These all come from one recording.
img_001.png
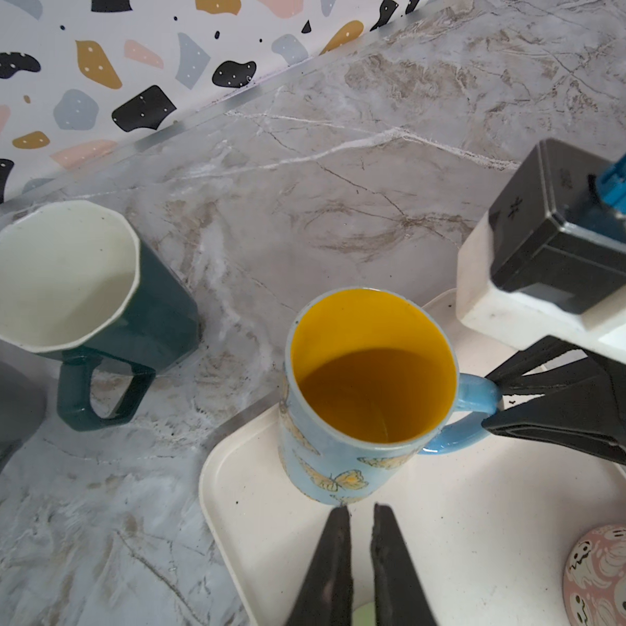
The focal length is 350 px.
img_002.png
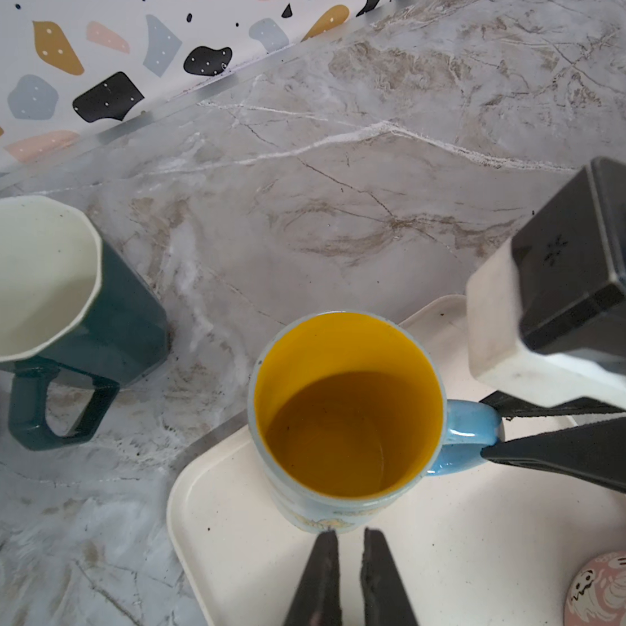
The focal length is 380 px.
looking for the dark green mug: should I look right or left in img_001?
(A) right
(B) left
(B) left
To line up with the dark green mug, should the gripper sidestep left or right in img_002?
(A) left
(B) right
(A) left
